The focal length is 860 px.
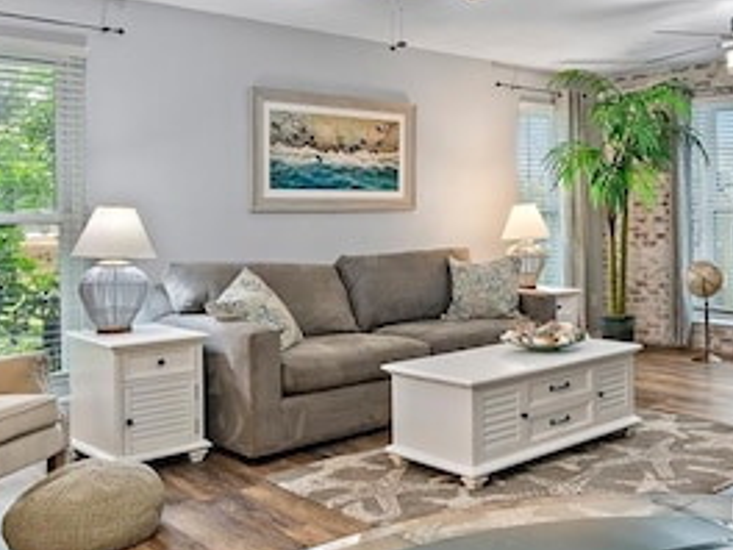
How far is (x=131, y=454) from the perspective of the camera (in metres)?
4.24

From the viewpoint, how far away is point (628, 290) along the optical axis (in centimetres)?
733

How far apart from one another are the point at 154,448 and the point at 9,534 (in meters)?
1.04

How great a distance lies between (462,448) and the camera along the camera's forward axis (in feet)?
12.4

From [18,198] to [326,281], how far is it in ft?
5.44

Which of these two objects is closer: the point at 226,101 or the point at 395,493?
the point at 395,493

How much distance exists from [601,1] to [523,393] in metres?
2.31

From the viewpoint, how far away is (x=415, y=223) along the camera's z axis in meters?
6.39

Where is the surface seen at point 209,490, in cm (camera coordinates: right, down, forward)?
(-63, 90, 394)

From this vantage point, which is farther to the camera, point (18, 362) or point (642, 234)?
point (642, 234)

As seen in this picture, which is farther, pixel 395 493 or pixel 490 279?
pixel 490 279

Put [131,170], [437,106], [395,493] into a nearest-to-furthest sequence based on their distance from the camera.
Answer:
[395,493] → [131,170] → [437,106]

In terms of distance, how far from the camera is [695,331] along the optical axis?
6.89 m

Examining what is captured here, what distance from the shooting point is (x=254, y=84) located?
5.53 meters

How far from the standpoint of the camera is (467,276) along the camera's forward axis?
569cm

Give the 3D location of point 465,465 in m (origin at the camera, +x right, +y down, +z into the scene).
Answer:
(0.44, 0.81, 3.76)

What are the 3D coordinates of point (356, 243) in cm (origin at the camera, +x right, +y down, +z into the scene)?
(-4, -23, 611)

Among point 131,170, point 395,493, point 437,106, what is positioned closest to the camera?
point 395,493

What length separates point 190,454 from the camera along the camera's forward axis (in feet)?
14.4

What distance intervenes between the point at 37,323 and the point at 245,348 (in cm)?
140

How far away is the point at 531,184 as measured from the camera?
23.5 ft

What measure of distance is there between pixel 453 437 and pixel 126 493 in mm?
1295

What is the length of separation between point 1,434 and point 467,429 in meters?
1.75
